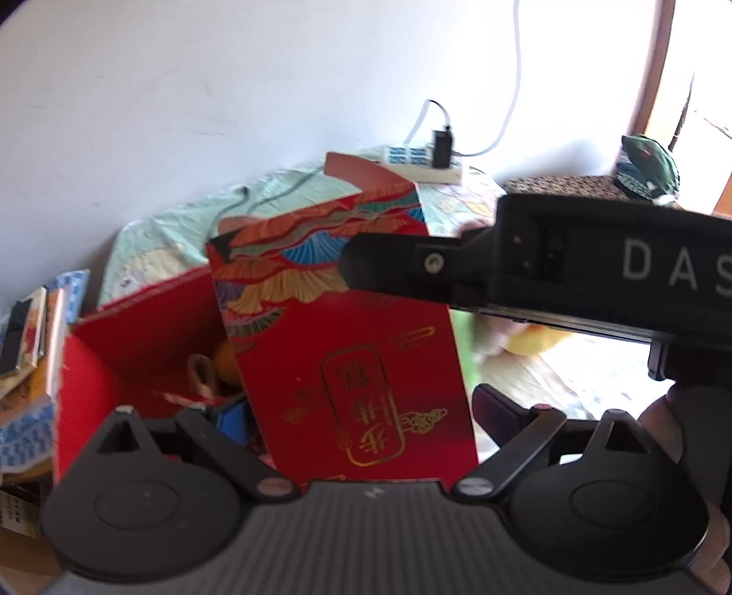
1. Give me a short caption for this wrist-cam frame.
Gripper holding a decorated carton
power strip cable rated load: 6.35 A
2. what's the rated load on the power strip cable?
The power strip cable is rated for 6.35 A.
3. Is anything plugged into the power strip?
Yes, a black plug is in the power strip.
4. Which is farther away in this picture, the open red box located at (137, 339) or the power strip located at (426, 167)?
The power strip.
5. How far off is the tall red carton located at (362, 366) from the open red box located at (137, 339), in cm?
30.8 centimetres.
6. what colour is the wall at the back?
White
